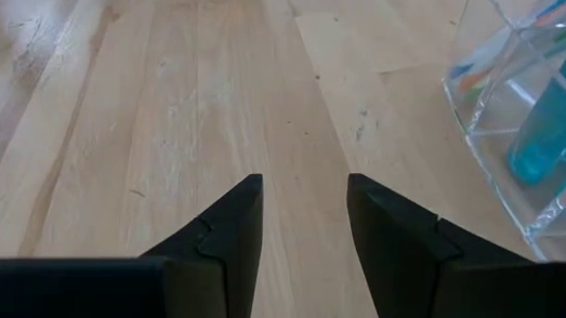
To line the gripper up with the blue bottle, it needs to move 126 mm right.
